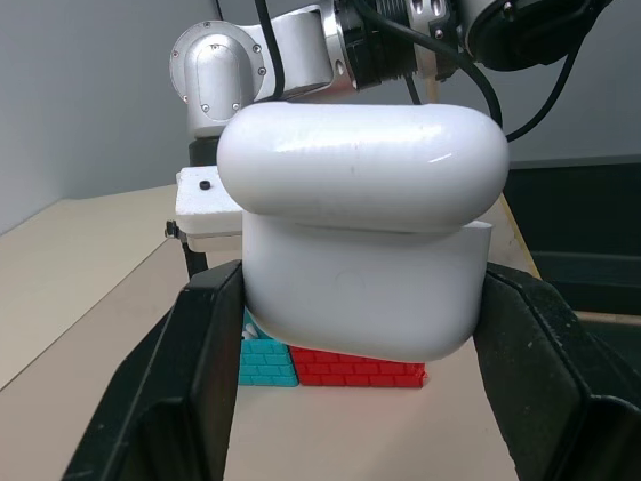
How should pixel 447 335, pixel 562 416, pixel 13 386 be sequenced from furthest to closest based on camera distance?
pixel 13 386, pixel 447 335, pixel 562 416

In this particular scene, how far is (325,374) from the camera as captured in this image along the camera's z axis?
0.815 ft

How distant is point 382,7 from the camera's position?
261 mm

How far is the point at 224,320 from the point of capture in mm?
83

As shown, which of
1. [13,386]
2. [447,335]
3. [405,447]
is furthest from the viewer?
[13,386]

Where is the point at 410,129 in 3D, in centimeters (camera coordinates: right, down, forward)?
(1.5, -1.8, 7.5)

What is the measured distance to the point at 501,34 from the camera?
0.798ft

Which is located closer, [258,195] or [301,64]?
[258,195]

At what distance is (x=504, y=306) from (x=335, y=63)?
23.3 cm

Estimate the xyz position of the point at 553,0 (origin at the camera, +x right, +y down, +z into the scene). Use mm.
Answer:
(116, -120, 227)

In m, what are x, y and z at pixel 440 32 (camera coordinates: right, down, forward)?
(0.068, -0.118, 0.257)

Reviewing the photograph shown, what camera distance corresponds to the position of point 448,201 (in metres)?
0.074

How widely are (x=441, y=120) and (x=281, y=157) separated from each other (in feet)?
0.090

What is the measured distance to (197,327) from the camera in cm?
7.2

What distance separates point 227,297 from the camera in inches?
3.41

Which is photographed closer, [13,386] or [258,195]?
[258,195]

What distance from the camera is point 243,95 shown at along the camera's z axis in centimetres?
27.7

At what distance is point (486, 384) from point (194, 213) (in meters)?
0.142

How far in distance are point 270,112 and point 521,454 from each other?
7.2 cm

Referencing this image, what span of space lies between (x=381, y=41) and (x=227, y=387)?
0.244 meters

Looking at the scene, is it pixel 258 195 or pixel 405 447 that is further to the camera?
pixel 405 447

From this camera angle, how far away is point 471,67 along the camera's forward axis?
25.9 cm
